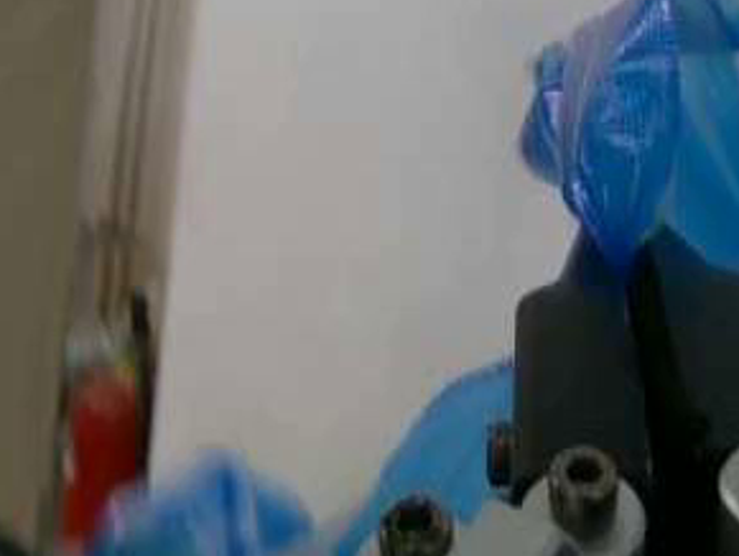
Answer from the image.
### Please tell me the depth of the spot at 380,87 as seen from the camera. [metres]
Roughly 0.777 metres.

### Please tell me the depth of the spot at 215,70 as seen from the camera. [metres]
Roughly 0.988 metres.

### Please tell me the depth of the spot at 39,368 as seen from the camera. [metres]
Roughly 2.191 metres.

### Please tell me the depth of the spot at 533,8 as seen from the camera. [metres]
Roughly 0.649 metres.

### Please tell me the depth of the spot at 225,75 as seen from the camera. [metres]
Roughly 0.973 metres.

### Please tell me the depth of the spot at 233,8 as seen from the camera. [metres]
Roughly 0.973 metres.

